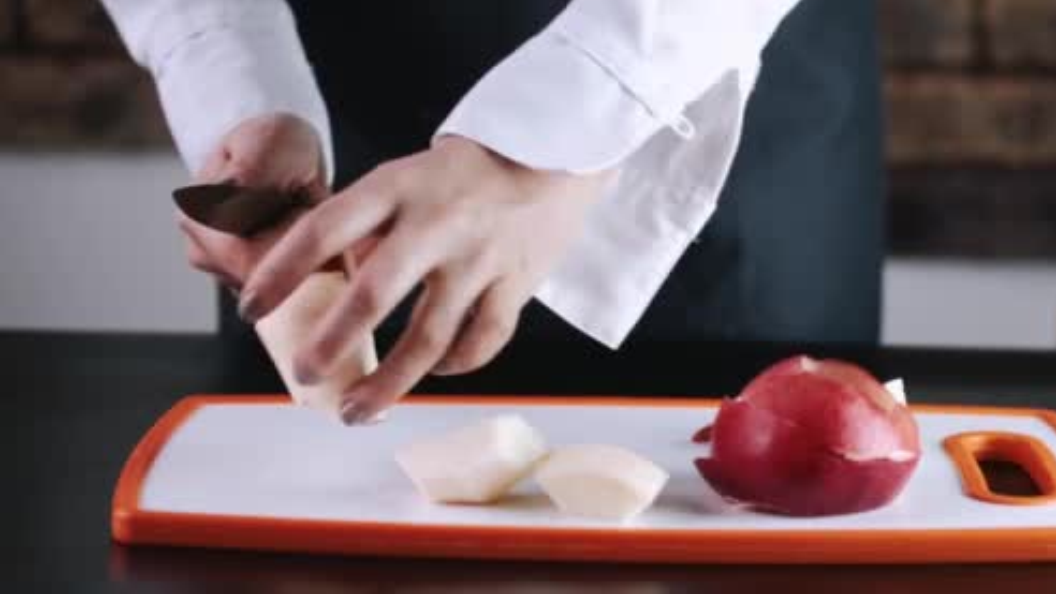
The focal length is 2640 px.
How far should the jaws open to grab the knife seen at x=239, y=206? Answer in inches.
0.8
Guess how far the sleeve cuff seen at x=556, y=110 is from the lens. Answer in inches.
40.4
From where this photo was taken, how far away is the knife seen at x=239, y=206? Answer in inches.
41.4
